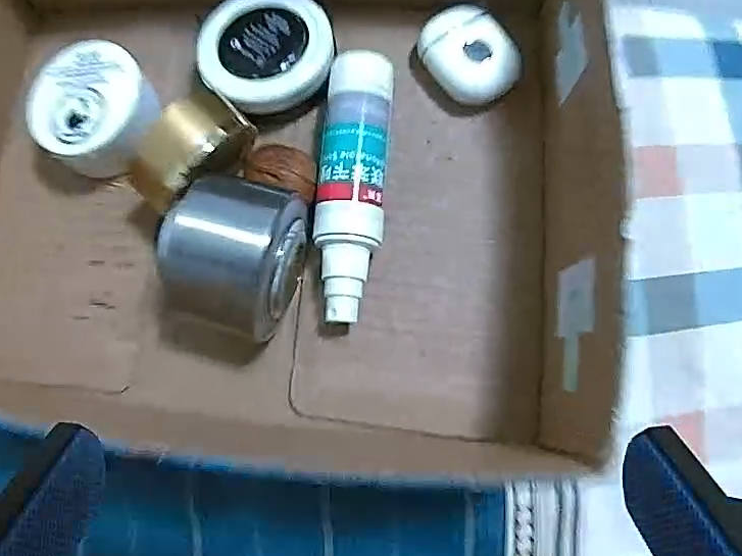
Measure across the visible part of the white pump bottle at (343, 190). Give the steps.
True span ≈ 3.2 cm
Opposite edges: (315, 189), (383, 193)
Span in pixels = √((383 − 315)² + (193 − 189)²) = 68 px
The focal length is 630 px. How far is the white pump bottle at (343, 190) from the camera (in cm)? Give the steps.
Distance from the camera = focal length × true span ÷ span in pixels = 630 × 3.2 ÷ 68 = 29.6 cm
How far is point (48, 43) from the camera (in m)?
0.36
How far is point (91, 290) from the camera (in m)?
0.32
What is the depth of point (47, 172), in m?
0.34
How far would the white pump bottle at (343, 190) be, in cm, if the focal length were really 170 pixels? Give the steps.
Distance from the camera = focal length × true span ÷ span in pixels = 170 × 3.2 ÷ 68 = 8.0 cm
